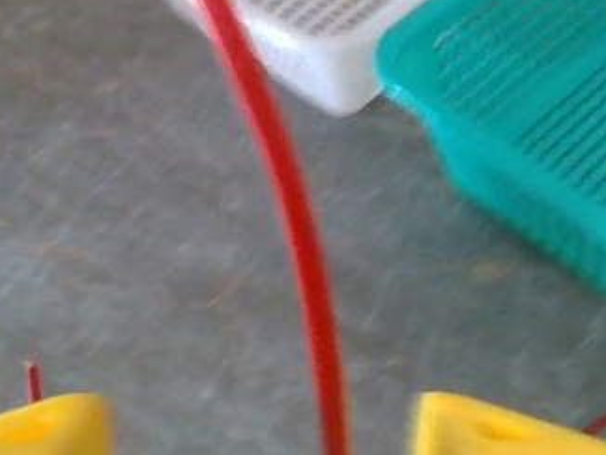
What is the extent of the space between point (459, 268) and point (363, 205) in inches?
2.73

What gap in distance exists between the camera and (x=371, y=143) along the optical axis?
0.47 m

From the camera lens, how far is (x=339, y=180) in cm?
46.2

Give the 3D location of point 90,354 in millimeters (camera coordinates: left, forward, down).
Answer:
(121, 417, 71)

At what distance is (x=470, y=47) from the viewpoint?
1.358 feet

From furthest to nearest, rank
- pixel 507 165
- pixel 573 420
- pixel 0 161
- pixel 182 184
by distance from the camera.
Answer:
pixel 0 161 → pixel 182 184 → pixel 573 420 → pixel 507 165

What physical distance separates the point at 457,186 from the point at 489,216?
25 mm

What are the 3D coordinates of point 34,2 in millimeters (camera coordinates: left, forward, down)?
(236, 612, -196)

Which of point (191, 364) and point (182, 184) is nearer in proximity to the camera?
point (191, 364)

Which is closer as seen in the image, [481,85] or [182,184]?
[481,85]

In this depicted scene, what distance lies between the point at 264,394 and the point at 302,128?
0.18m

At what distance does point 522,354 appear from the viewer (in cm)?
38.7

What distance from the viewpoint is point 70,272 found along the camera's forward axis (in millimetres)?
450

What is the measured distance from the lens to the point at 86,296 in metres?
0.44

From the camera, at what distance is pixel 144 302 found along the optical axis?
431 millimetres

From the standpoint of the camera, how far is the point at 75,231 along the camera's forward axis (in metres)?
0.47

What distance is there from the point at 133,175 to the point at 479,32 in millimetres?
239

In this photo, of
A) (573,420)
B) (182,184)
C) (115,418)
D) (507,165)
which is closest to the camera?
(507,165)

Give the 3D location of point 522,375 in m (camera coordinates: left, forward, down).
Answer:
(-0.109, 0.381, 0.073)

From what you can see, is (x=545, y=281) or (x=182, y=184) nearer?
(x=545, y=281)

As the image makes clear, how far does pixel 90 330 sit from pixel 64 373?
0.03 meters

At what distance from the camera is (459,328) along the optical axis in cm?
39.8

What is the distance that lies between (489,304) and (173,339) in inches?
6.86
